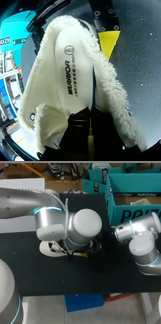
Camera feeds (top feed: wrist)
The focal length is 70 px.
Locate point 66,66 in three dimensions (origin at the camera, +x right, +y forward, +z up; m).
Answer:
(-0.018, 0.087, 0.017)

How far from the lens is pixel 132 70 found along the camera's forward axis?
0.228ft

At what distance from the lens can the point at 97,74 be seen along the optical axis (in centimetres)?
6.9

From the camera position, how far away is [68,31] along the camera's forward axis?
0.069 metres

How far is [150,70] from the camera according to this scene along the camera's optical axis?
5.6 cm

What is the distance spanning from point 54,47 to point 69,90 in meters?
0.063

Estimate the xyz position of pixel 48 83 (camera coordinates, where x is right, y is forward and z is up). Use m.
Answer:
(-0.045, 0.093, -0.004)

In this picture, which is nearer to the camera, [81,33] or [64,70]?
[81,33]

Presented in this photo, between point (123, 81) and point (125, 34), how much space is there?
62 millimetres

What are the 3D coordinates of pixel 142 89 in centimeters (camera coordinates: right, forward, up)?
(8.3, 6.7, -1.1)

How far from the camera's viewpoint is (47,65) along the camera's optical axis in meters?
0.086

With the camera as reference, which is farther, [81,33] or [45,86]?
[45,86]

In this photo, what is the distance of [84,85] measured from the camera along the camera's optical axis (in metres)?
0.085

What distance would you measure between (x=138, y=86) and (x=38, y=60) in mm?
129

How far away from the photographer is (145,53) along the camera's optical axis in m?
0.055

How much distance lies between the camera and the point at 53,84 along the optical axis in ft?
0.321

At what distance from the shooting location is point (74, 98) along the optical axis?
0.097 m

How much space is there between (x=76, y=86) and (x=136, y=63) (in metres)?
0.082

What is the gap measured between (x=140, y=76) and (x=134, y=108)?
0.051m

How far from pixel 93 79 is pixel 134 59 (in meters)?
0.058
